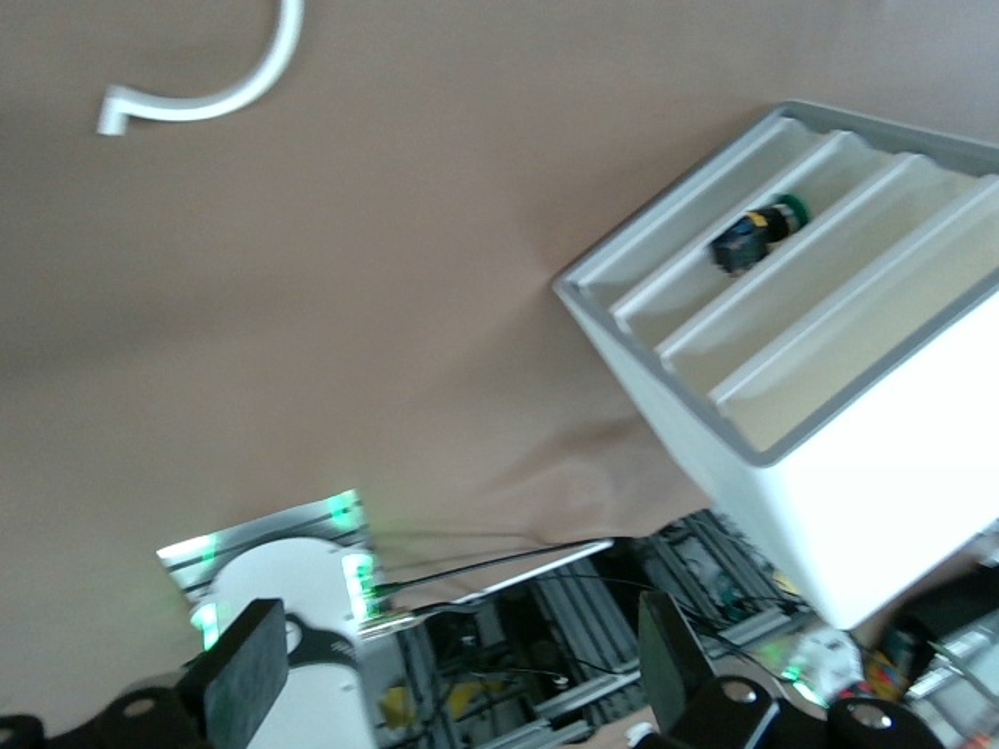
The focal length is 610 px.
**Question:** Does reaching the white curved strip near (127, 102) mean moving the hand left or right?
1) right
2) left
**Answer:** 2)

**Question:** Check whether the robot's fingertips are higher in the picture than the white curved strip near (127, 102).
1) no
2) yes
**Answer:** 1)

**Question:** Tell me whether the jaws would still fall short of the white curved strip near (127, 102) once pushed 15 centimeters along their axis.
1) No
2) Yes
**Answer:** 2)

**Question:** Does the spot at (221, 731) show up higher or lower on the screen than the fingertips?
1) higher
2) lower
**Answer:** 2)

